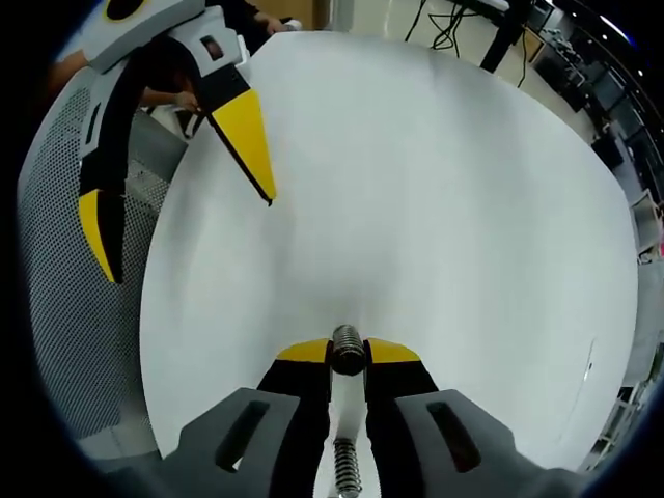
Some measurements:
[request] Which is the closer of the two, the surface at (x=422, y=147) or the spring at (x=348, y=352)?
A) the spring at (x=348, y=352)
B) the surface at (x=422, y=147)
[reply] A) the spring at (x=348, y=352)
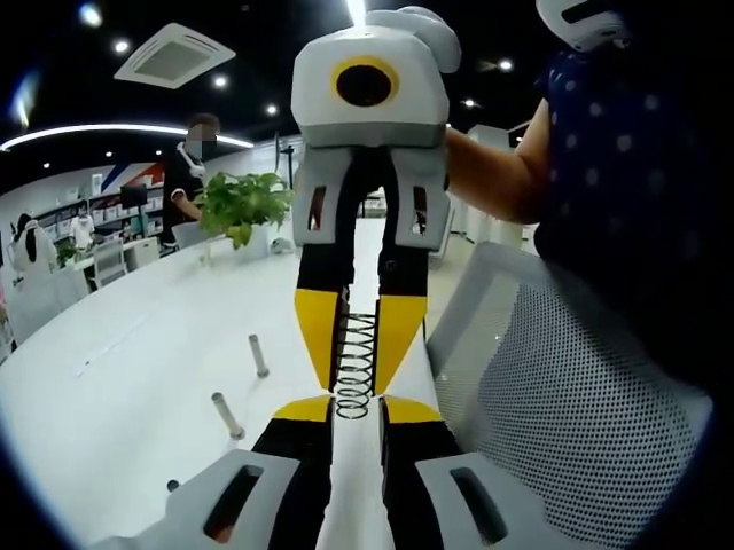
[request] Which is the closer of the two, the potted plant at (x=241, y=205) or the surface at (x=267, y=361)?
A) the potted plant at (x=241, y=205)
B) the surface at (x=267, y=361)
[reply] B) the surface at (x=267, y=361)
